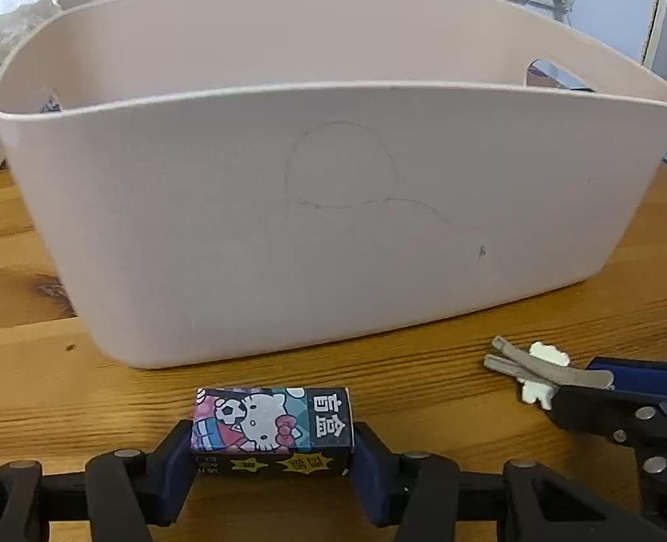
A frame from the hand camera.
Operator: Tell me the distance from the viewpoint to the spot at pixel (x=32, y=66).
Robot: 168 millimeters.
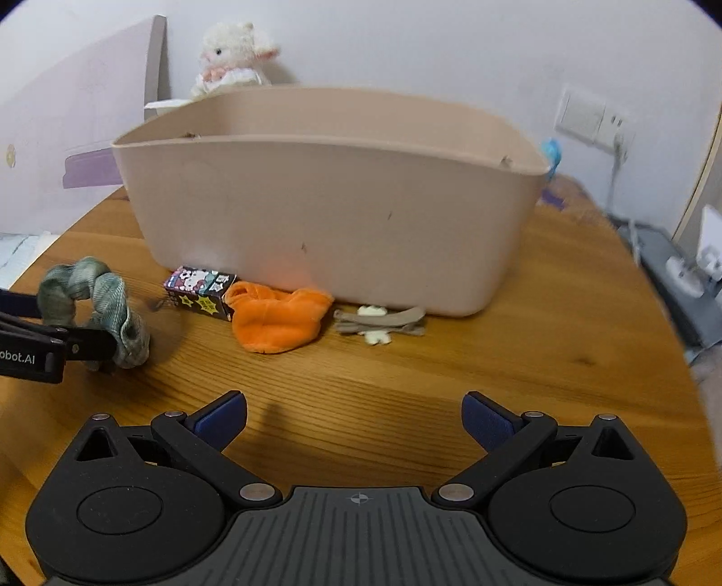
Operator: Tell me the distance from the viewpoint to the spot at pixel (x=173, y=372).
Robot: 191 millimeters.
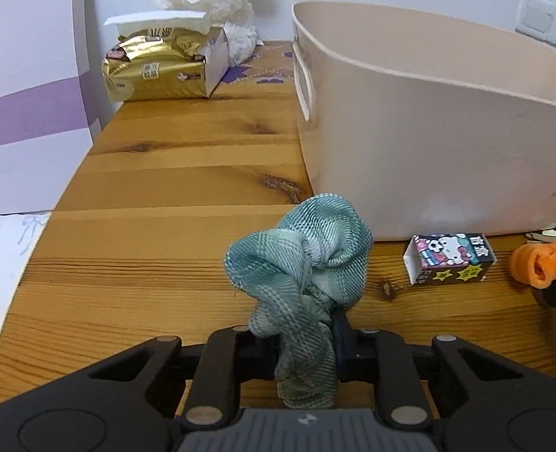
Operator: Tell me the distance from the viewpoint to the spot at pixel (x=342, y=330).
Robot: 113 millimeters.
